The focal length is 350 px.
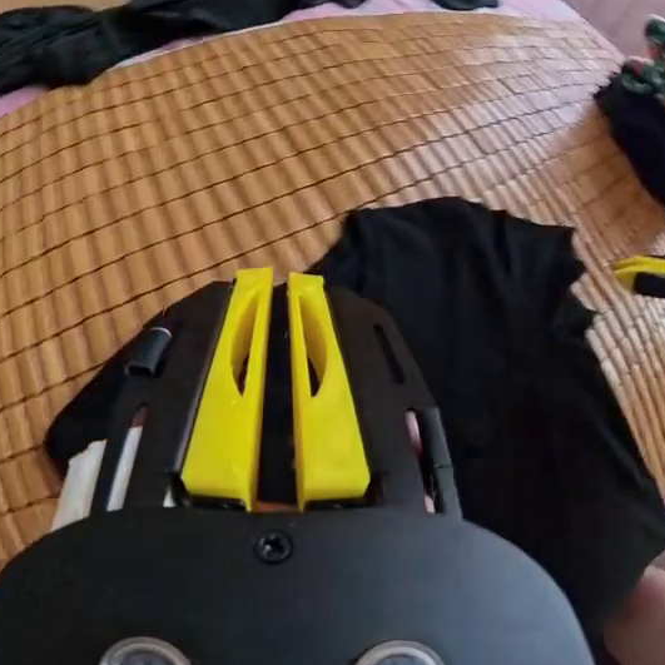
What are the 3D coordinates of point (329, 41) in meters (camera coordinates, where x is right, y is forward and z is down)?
(0.009, 0.414, -0.433)

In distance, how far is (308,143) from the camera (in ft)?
1.177

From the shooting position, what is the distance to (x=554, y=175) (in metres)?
0.439

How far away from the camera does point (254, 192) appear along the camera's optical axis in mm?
332

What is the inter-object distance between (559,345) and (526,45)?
689 millimetres

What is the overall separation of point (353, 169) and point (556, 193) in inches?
12.32

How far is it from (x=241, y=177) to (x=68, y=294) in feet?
0.692

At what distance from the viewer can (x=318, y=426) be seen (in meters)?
0.076

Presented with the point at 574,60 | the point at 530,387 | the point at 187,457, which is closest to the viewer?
the point at 187,457

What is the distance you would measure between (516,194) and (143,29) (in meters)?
0.586

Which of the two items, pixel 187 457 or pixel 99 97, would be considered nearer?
pixel 187 457

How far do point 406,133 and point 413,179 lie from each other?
0.074 metres

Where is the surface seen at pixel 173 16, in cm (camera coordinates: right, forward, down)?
(-22.2, 33.6, -45.0)

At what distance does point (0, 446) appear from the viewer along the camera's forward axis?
22.0 centimetres

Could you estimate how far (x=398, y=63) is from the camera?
431mm

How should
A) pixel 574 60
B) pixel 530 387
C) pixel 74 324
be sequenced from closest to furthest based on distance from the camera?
pixel 74 324, pixel 530 387, pixel 574 60

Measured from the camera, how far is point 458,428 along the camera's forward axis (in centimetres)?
31.9

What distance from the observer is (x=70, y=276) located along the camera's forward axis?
269 millimetres

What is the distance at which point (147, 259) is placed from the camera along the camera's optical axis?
29.0 cm

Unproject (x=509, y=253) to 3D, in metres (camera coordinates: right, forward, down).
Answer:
(0.207, 0.377, -0.084)

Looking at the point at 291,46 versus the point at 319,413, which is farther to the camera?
the point at 291,46

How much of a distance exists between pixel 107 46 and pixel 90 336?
0.414 m

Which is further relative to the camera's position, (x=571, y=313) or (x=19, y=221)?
(x=571, y=313)
